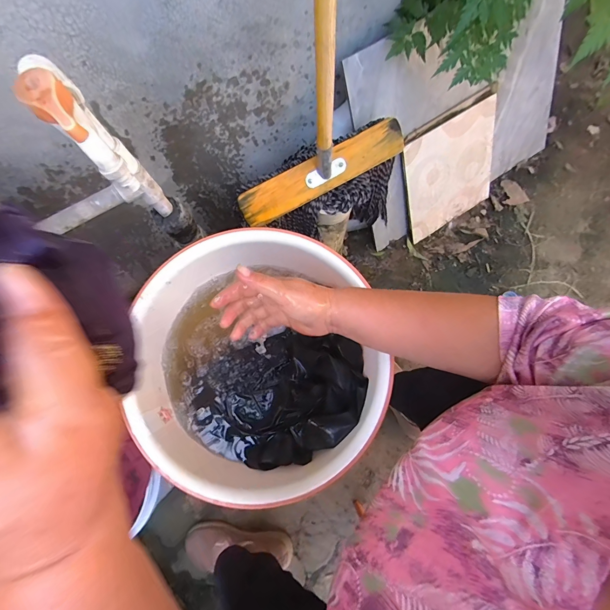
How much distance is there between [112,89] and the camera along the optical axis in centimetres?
43.6

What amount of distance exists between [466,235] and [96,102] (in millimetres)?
950

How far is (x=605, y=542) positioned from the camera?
175 mm

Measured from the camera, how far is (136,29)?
0.401 metres

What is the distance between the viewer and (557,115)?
1033mm

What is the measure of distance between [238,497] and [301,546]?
0.532 meters

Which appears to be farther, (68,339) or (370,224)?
(370,224)

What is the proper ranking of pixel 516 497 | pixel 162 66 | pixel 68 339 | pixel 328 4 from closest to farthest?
pixel 68 339 < pixel 516 497 < pixel 328 4 < pixel 162 66

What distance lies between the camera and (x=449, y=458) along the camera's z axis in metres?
0.269

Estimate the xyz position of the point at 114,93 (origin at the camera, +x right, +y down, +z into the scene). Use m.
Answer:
(-0.268, -0.297, 0.442)

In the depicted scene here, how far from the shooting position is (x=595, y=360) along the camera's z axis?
0.779 feet

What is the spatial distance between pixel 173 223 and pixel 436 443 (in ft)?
1.624

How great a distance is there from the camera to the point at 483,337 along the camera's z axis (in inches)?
12.22

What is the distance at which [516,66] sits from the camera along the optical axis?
0.823 meters

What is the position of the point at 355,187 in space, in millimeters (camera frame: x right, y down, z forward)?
(106, -245, 654)

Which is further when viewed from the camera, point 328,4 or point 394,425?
point 394,425

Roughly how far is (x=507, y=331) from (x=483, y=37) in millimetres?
541

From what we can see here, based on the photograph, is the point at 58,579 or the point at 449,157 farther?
the point at 449,157

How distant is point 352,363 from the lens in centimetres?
46.8

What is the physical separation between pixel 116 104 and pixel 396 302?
48.4 cm

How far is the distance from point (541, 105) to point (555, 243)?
0.415 metres

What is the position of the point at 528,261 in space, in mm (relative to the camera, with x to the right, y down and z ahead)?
(671, -131, 943)

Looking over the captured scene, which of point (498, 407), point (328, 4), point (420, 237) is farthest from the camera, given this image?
point (420, 237)
